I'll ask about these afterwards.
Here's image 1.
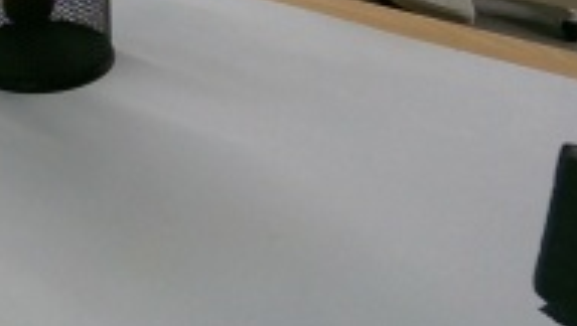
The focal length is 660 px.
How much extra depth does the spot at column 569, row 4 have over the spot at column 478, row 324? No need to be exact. 1155 mm.
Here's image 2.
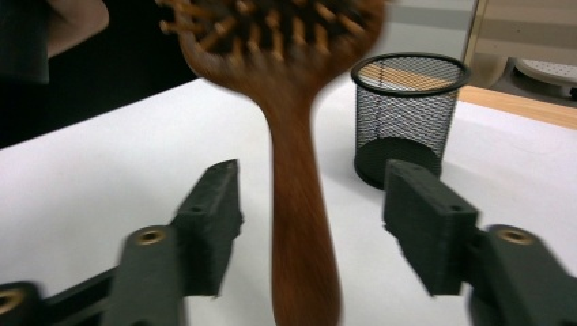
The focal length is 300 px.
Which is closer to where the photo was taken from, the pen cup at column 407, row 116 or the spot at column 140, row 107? The pen cup at column 407, row 116.
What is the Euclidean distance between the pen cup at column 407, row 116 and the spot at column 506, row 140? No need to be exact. 163 mm.
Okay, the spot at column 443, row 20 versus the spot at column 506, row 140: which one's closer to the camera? The spot at column 506, row 140.
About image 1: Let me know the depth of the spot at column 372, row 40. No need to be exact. 428 mm.
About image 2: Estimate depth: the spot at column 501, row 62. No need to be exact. 1610 mm.
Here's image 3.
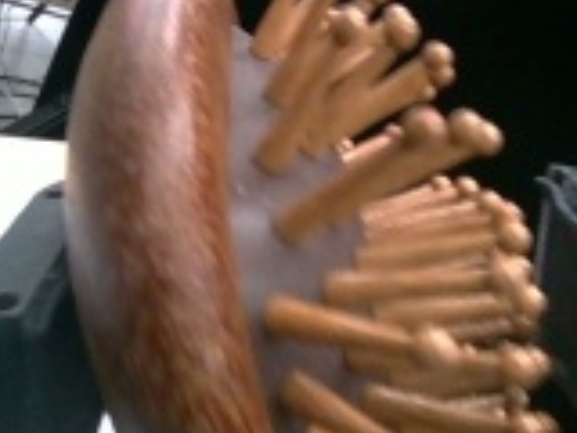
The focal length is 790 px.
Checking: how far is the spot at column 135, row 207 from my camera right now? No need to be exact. 67 mm.
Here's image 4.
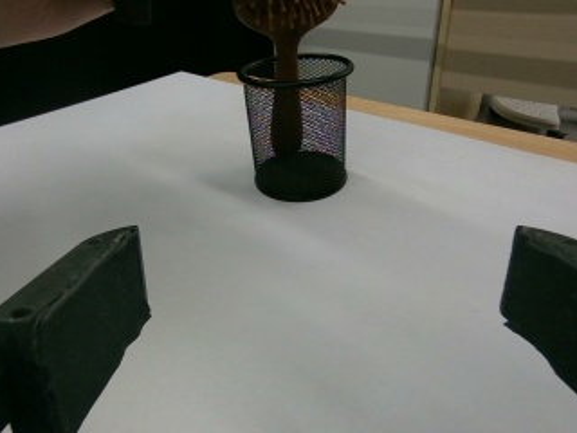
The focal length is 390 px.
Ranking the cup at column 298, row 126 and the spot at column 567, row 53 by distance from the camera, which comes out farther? The spot at column 567, row 53.
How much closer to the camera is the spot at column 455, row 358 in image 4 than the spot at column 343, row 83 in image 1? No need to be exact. 176 mm.
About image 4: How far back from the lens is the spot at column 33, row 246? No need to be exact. 295 mm.
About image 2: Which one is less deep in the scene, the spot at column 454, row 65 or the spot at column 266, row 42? The spot at column 266, row 42.
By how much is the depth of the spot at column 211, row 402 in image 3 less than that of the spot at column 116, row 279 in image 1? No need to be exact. 164 mm.
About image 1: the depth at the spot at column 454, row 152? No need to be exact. 326 mm.
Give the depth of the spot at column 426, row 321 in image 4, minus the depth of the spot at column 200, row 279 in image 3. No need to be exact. 151 mm.
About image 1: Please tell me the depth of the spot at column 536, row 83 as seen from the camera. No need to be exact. 397 mm.
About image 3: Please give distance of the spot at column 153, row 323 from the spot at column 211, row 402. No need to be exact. 8 mm.
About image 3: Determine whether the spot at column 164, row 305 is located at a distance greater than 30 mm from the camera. Yes.
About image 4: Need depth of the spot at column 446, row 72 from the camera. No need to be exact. 1412 mm.
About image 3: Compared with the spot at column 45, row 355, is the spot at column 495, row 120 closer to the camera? No.
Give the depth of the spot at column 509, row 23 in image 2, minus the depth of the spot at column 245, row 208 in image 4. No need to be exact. 817 mm.
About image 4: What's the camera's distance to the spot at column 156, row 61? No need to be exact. 1134 mm.
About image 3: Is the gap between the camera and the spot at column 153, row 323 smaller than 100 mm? Yes.
